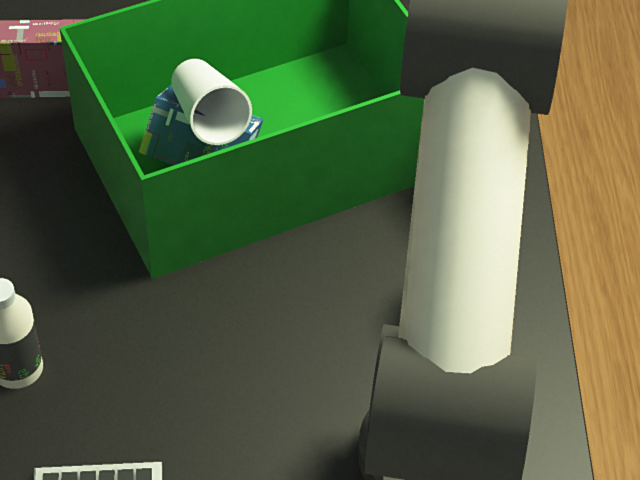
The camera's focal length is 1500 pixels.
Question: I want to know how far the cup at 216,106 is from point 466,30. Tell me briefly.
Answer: Around 0.7 m, point to point.

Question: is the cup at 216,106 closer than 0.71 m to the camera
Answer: No

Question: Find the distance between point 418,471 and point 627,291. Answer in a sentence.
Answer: It comes to 1.8 m.

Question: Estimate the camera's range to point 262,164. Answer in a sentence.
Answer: It's roughly 1.7 m from the lens.

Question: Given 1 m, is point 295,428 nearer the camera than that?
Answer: No

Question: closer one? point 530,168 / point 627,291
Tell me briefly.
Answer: point 530,168

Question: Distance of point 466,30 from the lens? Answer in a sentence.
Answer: Point 466,30 sits about 1.1 m away.

